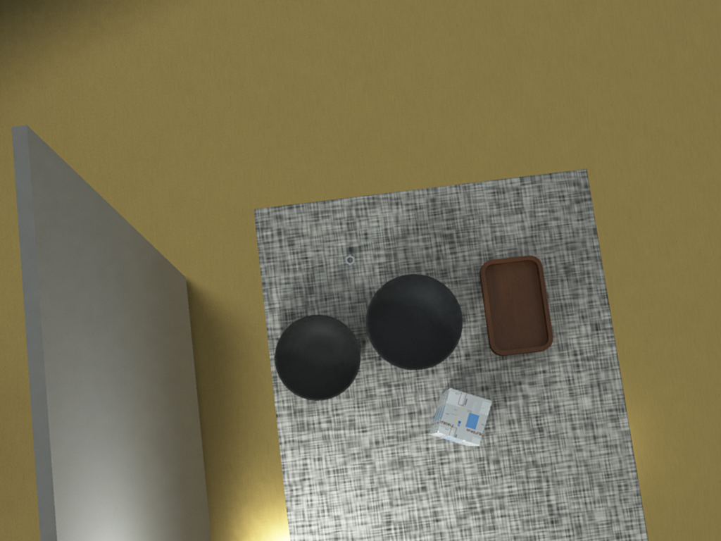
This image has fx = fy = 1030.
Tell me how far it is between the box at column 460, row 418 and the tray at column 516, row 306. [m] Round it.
0.3 m
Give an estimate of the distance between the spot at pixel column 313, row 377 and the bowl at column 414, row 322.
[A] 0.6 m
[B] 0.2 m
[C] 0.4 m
B
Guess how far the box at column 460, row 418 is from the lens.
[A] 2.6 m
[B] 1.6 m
B
